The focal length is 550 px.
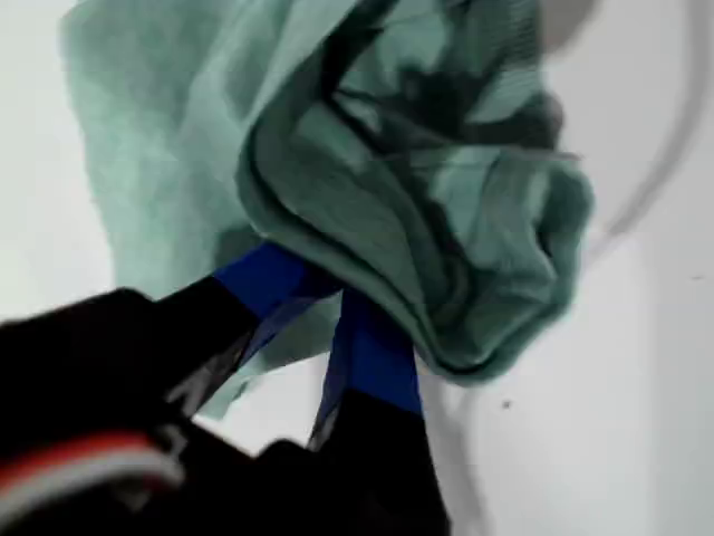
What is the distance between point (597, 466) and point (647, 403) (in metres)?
0.035

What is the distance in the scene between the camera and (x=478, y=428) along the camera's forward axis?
24.4cm

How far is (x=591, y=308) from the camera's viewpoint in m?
0.215

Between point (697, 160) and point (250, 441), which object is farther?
point (250, 441)

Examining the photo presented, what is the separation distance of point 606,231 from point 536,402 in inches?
3.06

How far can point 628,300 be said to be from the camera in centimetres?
21.1

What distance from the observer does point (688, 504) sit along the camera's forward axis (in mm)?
228

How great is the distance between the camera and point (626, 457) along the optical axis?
0.229m

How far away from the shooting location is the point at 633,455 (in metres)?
0.228

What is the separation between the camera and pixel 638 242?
0.668 feet

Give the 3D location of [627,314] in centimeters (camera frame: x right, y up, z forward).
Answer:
(10.6, -1.8, 21.2)

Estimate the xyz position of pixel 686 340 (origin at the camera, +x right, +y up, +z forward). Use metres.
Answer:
(0.126, -0.027, 0.209)

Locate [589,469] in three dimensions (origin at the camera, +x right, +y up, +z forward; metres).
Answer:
(0.100, -0.086, 0.235)

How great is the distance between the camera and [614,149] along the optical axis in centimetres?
19.6

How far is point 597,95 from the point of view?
0.192 metres

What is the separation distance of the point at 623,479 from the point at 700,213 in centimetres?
11.5

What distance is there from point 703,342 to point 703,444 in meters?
0.045

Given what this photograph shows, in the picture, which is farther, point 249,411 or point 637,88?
point 249,411

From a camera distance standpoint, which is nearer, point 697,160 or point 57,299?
point 697,160

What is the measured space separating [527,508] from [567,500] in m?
0.018

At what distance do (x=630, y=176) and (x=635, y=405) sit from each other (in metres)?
0.093
